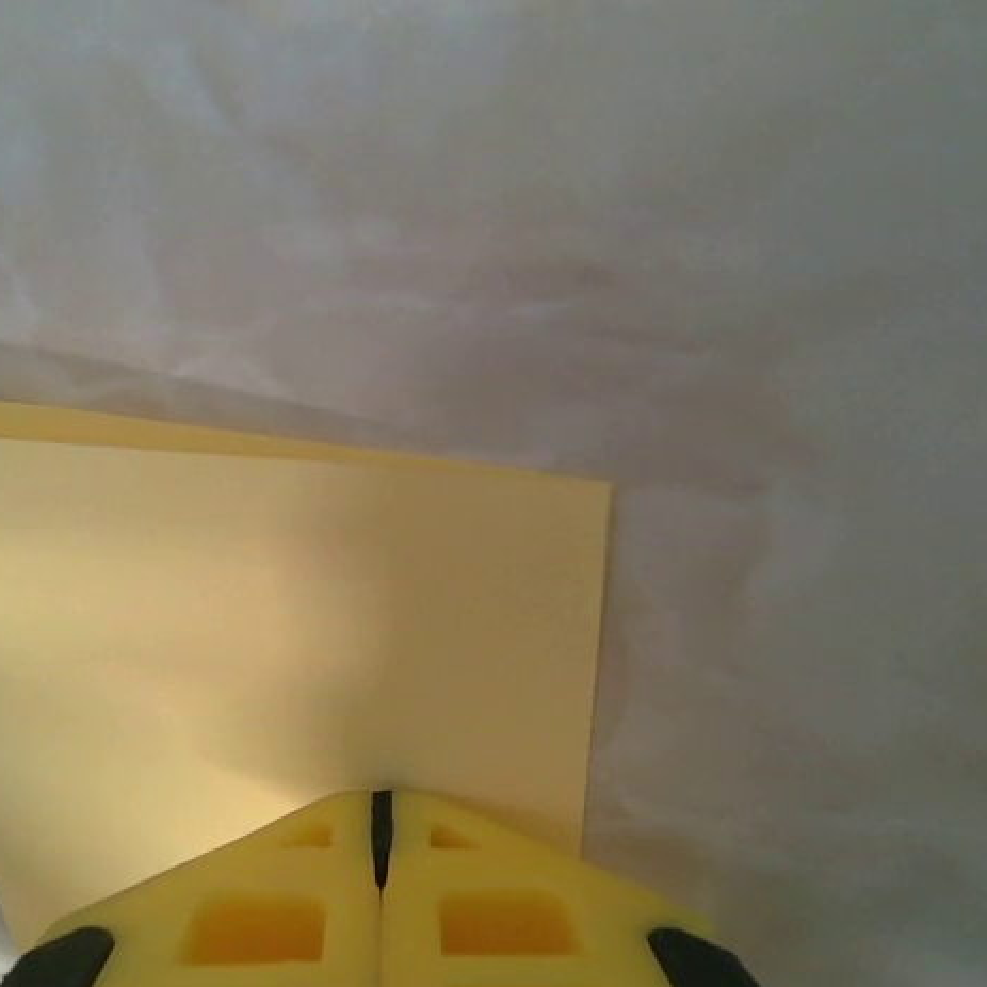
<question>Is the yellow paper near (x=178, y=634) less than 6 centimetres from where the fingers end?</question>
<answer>yes</answer>
